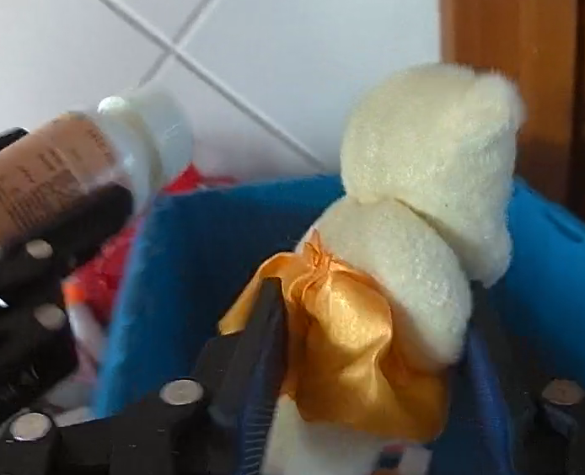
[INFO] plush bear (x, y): (x=423, y=221)
